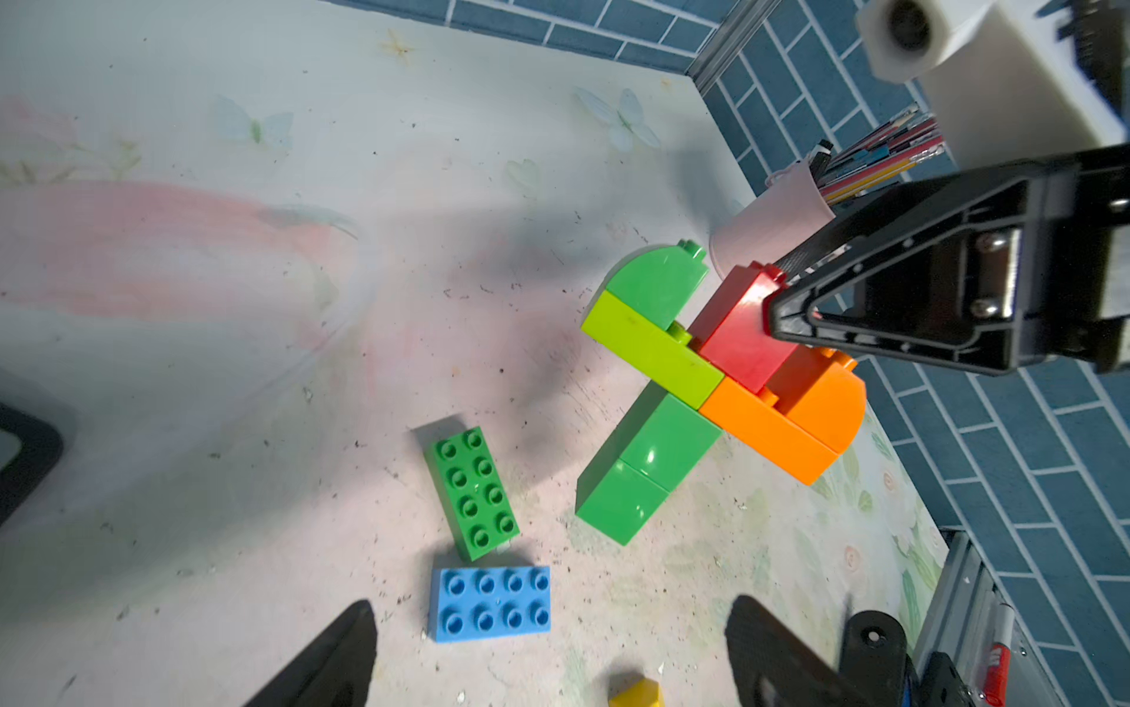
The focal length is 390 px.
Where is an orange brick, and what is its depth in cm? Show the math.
Position in the image: (743, 413)
Edge pixels: (715, 389), (828, 466)
Size in pixels = √((828 - 715)² + (466 - 389)²) = 137 px
True size ≈ 6.4 cm
Depth = focal length · true size / size in pixels = 390 · 6.4 / 137 = 18.2 cm
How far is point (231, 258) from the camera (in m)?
0.219
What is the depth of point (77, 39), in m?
0.217
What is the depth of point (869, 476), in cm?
47.8
